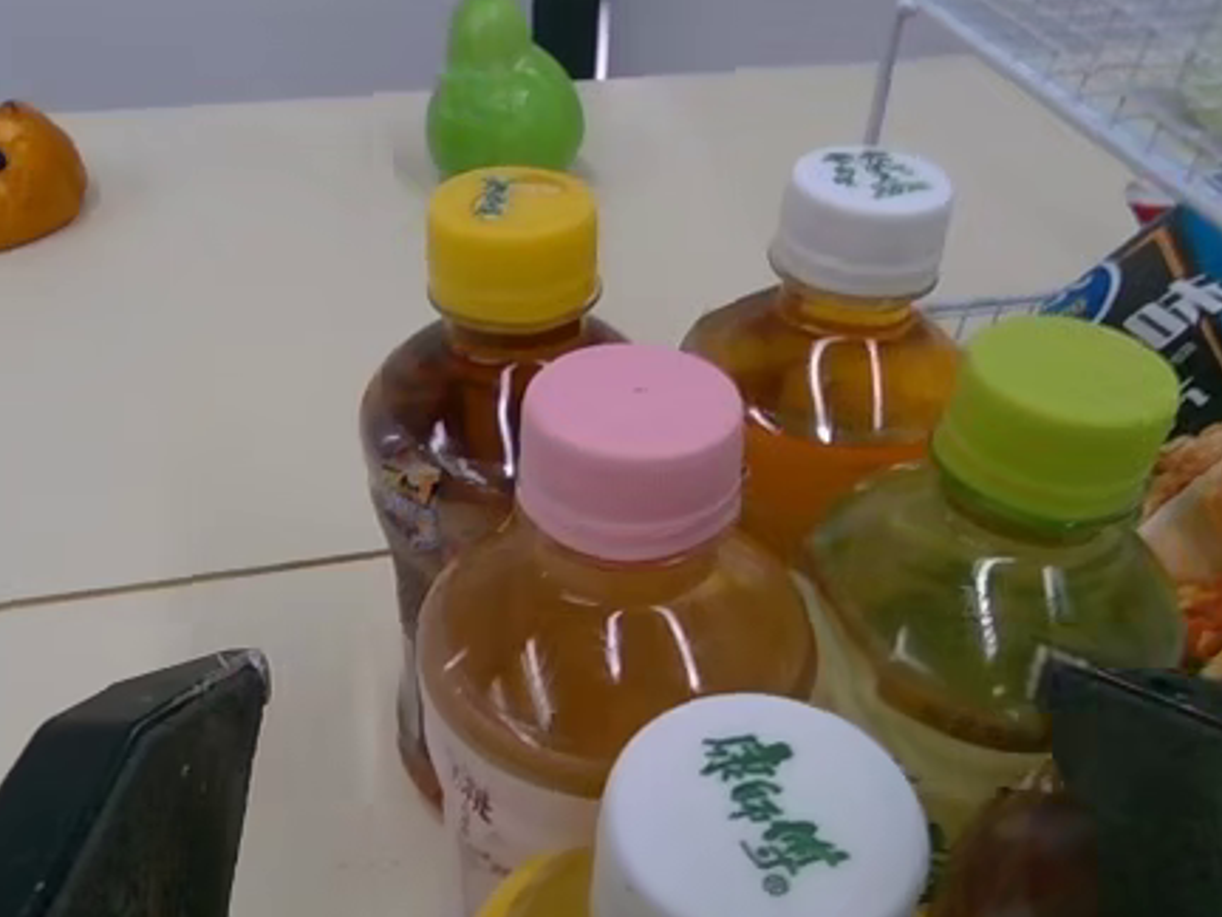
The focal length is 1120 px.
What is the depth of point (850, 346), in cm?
21.3
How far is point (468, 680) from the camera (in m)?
0.170
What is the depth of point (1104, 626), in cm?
16.8
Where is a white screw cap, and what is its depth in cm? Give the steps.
Pixel: (765, 853)
Endpoints: (598, 848), (914, 897)
Apparent size = sqrt((914 - 598)**2 + (897 - 848)**2) = 320 px
Real size ~ 2.8 cm
Depth = focal length * real size / apparent size = 1120 * 2.8 / 320 = 9.8 cm
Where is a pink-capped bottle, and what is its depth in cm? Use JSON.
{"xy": [620, 604], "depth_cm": 16.0}
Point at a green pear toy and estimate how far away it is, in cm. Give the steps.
Pixel: (507, 103)
Endpoints: (435, 85), (568, 76)
Apparent size = sqrt((568 - 435)**2 + (85 - 76)**2) = 133 px
Real size ~ 6.1 cm
Depth = focal length * real size / apparent size = 1120 * 6.1 / 133 = 51.4 cm
